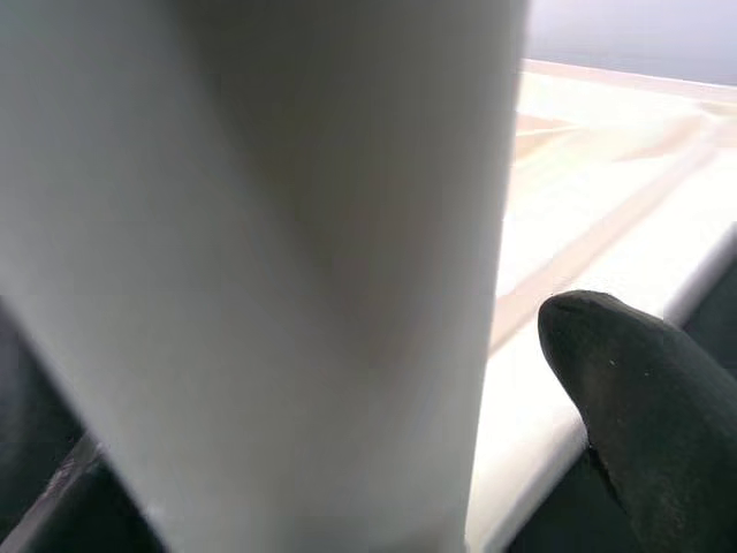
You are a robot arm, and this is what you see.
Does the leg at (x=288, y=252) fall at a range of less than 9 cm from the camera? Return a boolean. True
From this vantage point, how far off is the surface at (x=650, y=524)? 6.2 cm
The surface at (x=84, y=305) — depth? 7.3 cm
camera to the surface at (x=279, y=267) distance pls 6.1 cm
